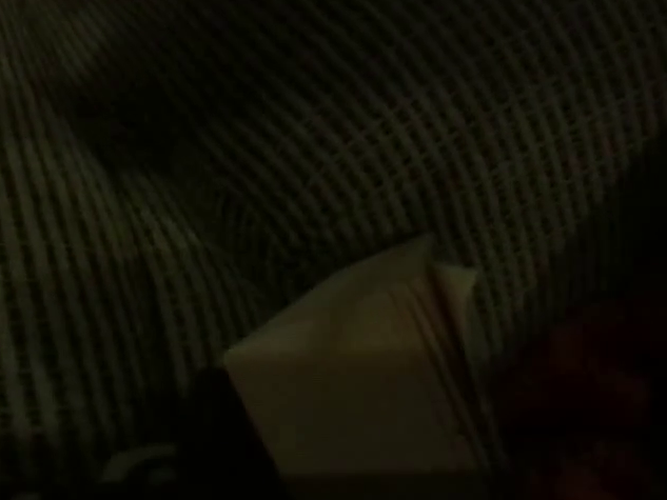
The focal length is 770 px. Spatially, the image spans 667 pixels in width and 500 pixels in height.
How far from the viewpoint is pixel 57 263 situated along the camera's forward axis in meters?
0.18

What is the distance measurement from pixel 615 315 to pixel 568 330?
0.049 ft

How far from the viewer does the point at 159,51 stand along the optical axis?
0.901ft

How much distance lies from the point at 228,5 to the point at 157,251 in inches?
3.30

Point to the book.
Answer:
[371,394]

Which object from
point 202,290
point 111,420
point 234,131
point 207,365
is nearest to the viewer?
point 111,420

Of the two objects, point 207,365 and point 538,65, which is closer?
point 207,365

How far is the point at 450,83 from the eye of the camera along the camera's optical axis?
0.21 metres

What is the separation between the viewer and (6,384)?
14.5cm

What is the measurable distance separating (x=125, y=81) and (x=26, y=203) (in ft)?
0.38

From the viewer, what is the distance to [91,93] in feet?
1.02

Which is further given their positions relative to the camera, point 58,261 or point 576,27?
point 576,27

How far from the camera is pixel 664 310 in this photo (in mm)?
237

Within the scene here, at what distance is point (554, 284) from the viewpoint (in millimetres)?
241

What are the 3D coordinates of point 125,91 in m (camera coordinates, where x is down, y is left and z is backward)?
(-0.060, 0.079, -0.296)

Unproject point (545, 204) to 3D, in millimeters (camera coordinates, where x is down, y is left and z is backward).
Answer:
(-13, -60, -225)

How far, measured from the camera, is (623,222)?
0.781ft

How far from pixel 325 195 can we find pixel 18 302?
8.4 cm
